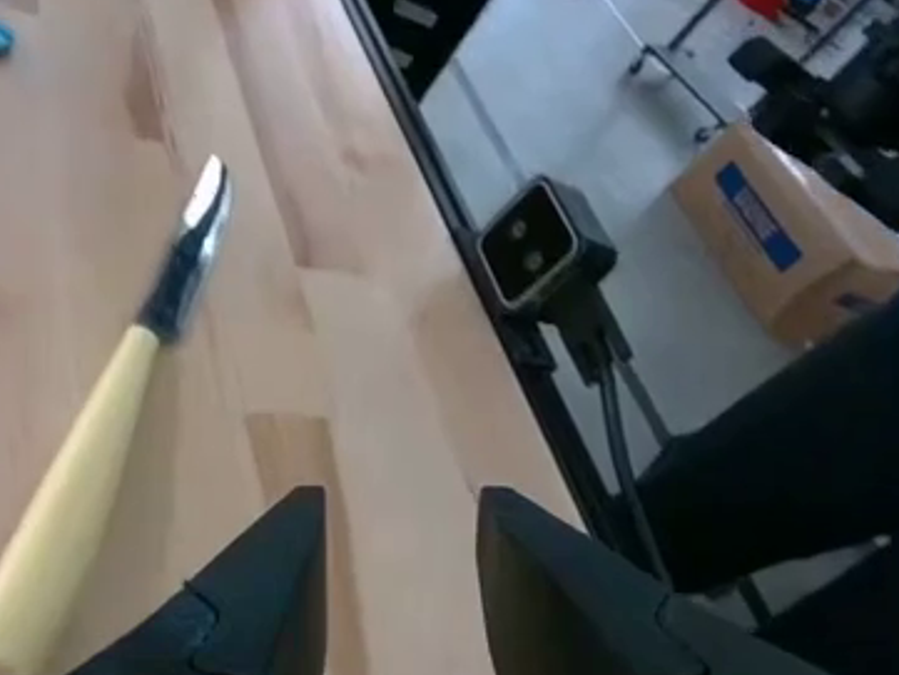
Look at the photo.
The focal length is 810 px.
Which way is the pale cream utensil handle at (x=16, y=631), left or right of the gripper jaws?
Left.

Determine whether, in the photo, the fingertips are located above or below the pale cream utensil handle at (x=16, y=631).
Above.

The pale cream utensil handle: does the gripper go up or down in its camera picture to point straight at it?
Down.

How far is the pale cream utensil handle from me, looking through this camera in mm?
About 170 millimeters.

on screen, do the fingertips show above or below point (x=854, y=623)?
Above.

